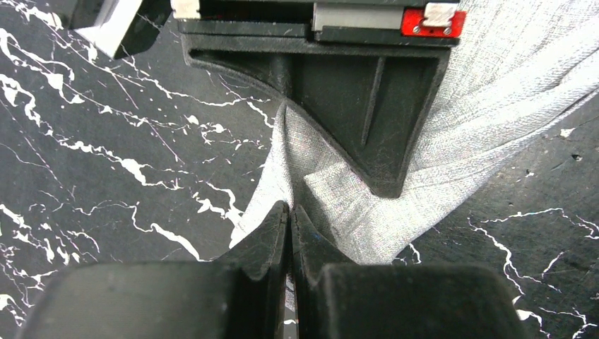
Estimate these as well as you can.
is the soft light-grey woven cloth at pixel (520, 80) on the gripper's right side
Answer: yes
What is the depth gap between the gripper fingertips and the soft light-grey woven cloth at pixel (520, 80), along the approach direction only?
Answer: About 0.041m along the axis.
